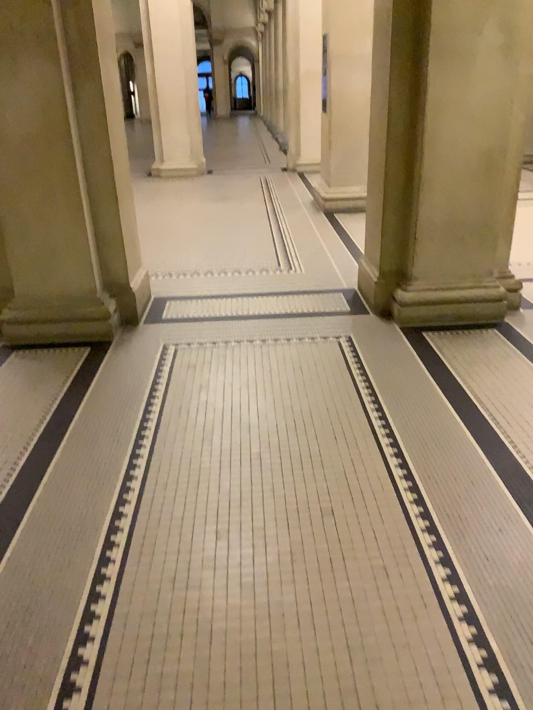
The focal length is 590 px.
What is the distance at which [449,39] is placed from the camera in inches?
134

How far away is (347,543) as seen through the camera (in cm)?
210

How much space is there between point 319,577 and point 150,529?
667 mm

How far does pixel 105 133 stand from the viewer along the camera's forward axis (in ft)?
12.0

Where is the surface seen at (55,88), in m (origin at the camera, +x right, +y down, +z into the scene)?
(-1.21, -1.49, 3.39)

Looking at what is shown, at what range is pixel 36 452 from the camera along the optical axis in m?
2.72

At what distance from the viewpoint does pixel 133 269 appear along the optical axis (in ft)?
14.0

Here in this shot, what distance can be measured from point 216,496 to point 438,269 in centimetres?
232

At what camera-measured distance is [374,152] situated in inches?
162

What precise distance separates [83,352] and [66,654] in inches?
90.9

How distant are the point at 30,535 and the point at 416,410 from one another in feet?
6.07

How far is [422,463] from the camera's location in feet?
8.33

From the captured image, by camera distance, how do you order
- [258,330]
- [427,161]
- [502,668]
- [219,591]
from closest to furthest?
1. [502,668]
2. [219,591]
3. [427,161]
4. [258,330]

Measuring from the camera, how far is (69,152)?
11.6ft

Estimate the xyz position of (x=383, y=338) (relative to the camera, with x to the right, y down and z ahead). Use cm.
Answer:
(77, -6, 386)

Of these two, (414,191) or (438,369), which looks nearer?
(438,369)

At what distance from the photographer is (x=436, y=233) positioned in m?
3.80

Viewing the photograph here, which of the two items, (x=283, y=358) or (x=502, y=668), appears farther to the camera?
(x=283, y=358)

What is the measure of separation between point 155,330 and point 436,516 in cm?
243

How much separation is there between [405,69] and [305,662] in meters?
3.33

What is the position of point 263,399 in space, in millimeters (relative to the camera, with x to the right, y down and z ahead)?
(-9, 276, 3117)

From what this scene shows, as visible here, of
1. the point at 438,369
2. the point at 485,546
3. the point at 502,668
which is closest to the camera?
the point at 502,668

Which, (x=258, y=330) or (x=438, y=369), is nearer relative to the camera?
(x=438, y=369)
